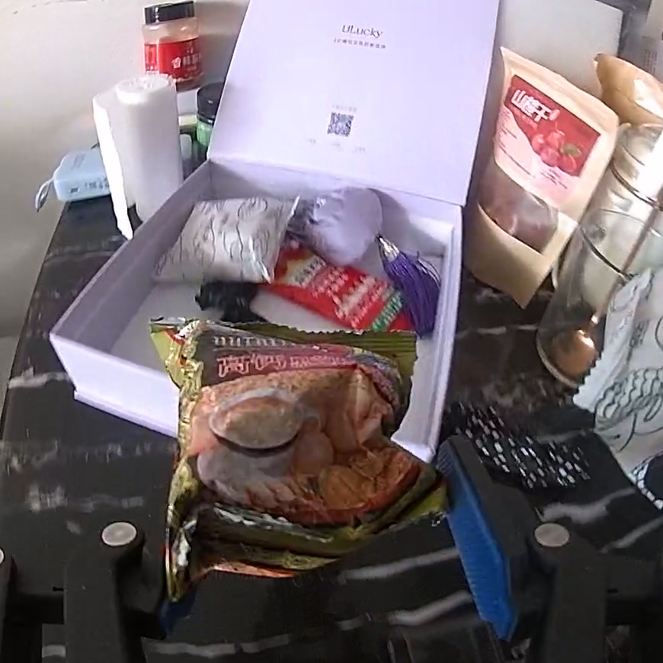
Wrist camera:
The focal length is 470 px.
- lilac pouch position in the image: [343, 220]
